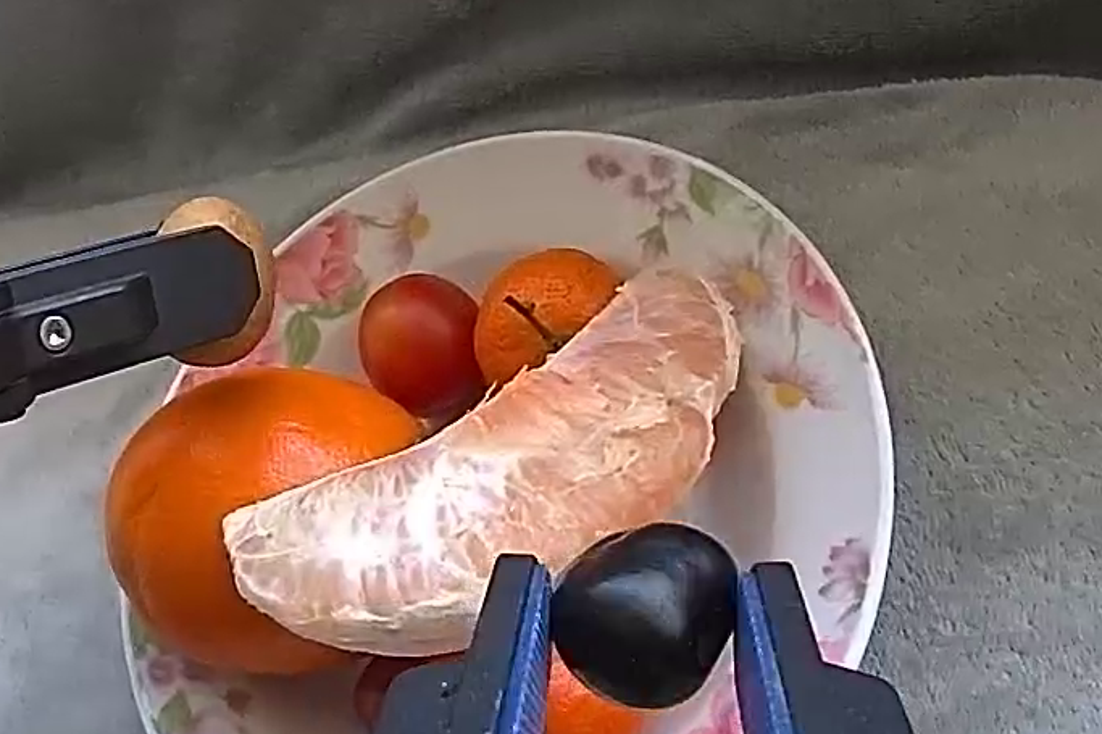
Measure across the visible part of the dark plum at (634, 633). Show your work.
True span: about 2.3 cm
Edges: (609, 699), (677, 525)
Apparent span = sqrt((677 - 609)^2 + (699 - 525)^2) = 187 px
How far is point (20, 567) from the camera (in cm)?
26.7
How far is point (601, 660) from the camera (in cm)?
11.1
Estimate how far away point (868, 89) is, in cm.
24.5
